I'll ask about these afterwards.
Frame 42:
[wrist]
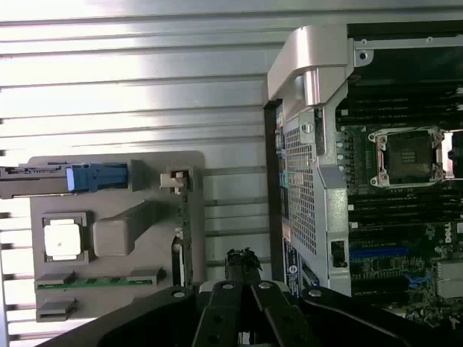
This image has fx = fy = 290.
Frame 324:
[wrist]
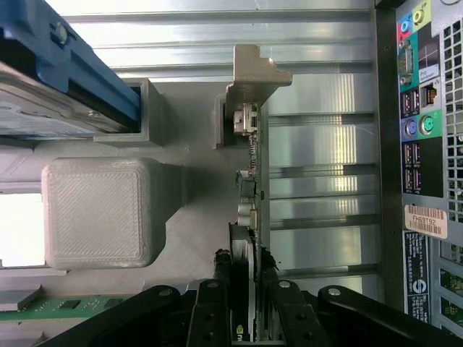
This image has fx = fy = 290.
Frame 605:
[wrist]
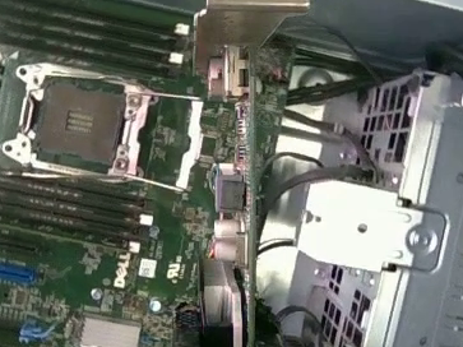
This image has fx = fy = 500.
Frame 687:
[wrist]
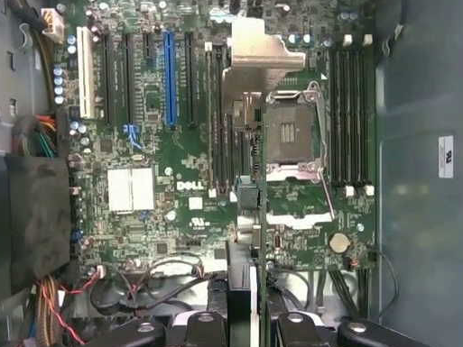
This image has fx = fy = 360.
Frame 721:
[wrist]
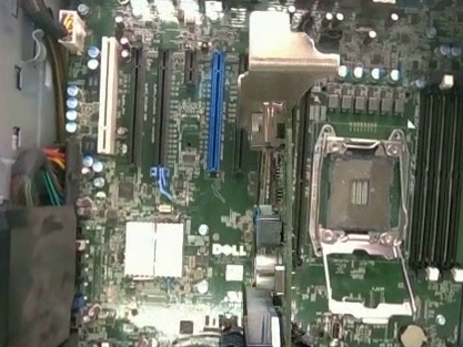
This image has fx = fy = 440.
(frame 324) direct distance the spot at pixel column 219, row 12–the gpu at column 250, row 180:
14.4cm
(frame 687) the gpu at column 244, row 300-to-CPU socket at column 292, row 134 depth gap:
22.9cm
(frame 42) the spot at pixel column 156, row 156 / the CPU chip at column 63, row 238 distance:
14.2cm
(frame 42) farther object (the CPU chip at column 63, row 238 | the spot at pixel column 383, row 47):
the CPU chip at column 63, row 238
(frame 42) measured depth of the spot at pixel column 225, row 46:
37.4cm
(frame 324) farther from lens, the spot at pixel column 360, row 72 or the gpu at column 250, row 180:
the spot at pixel column 360, row 72
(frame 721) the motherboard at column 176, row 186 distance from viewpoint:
34.1cm
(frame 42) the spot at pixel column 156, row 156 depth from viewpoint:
37.3cm
